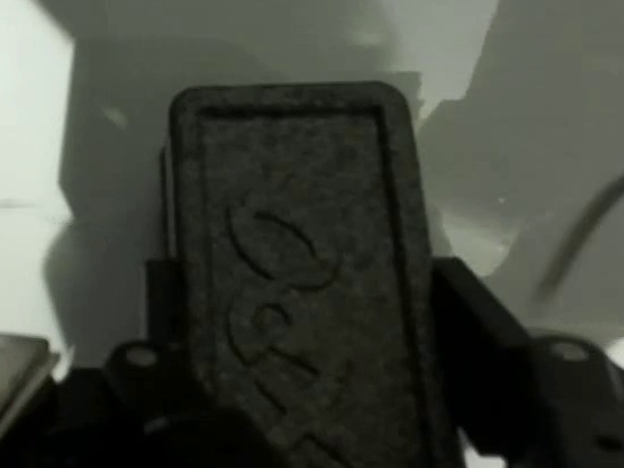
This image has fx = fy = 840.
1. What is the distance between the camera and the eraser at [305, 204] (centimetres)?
I'd say 16.1 centimetres.
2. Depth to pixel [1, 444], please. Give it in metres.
About 0.097 metres.
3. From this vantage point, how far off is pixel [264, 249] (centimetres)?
15.6 centimetres, roughly.
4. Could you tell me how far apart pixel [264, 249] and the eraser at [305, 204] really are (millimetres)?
It's about 13 millimetres.
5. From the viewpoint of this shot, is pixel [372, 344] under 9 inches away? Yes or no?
yes
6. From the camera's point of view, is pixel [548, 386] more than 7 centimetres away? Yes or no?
yes
